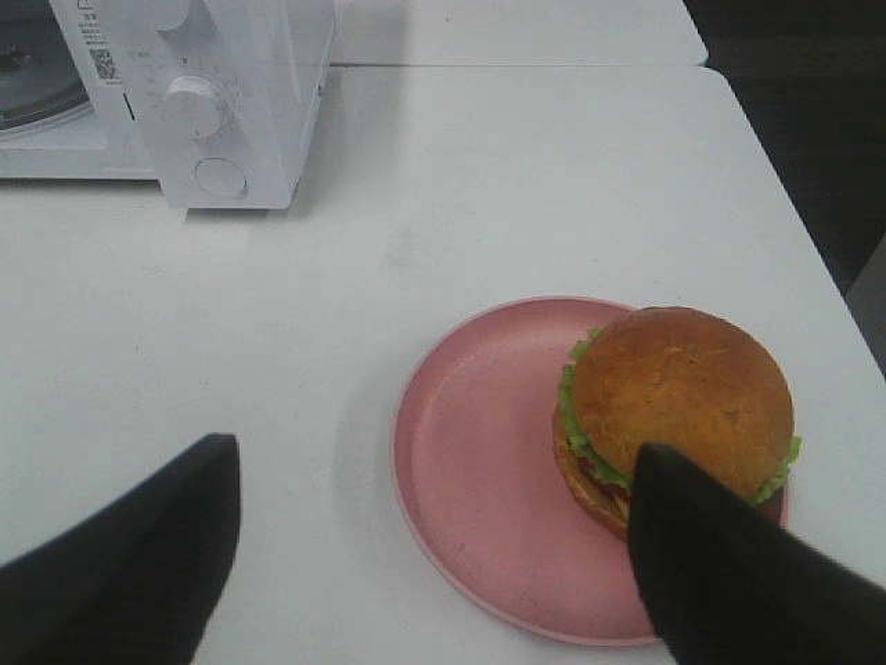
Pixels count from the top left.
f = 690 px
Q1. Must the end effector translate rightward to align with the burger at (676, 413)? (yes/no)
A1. yes

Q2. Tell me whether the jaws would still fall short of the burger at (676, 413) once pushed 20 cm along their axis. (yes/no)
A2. no

